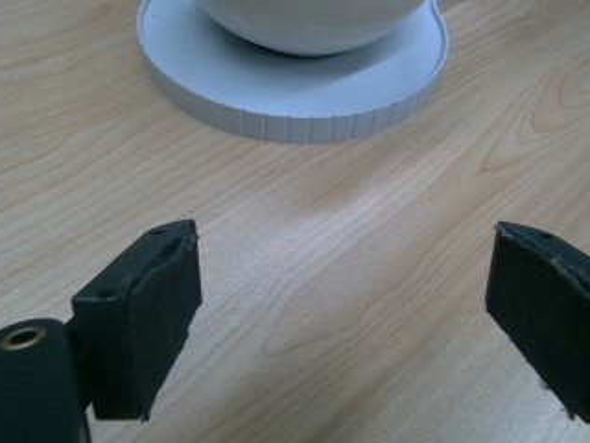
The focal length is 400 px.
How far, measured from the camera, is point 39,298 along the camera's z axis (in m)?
0.14

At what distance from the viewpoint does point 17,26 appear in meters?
0.23

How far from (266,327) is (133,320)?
76 mm

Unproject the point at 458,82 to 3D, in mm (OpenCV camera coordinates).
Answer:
(91, -78, 220)

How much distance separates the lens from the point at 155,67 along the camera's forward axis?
192 mm

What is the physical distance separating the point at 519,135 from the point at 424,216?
0.08m

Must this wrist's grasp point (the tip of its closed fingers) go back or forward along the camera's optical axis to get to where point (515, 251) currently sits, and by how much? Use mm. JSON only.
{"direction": "back", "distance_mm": 30}

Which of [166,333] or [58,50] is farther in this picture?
[58,50]

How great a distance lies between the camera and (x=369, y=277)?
150 mm

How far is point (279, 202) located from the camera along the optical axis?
0.17 meters

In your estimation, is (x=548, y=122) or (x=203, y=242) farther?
(x=548, y=122)

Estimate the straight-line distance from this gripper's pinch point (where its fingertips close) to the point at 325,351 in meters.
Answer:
0.04

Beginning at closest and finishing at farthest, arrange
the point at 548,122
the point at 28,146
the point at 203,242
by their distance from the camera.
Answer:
1. the point at 203,242
2. the point at 28,146
3. the point at 548,122

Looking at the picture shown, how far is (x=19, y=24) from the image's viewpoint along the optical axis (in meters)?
0.23

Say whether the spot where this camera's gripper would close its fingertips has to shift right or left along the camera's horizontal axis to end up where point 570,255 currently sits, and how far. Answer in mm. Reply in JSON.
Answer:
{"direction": "right", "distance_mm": 40}

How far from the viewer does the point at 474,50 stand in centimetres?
23.8

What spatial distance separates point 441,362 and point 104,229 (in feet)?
0.44

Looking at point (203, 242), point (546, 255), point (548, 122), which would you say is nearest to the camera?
point (546, 255)

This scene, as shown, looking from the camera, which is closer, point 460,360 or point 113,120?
point 460,360

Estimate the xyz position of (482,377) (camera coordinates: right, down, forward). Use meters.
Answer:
(0.062, 0.052, 0.131)

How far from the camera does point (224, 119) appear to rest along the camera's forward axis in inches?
7.29

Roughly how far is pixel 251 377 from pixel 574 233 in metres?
0.14

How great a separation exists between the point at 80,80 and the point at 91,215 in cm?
8.6

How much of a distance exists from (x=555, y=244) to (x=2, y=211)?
18.6 cm

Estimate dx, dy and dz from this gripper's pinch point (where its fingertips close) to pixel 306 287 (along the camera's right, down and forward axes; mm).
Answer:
(-8, 16, 34)

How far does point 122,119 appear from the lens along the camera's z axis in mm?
191

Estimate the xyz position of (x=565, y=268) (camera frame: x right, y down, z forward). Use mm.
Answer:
(49, 8, 70)
